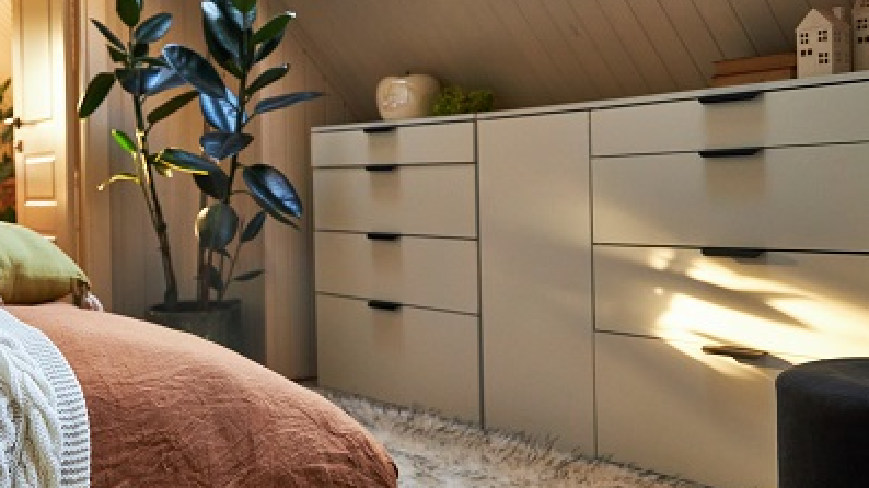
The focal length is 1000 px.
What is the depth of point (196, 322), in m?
3.348
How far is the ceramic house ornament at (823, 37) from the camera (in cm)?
223.8
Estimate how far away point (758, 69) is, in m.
2.409
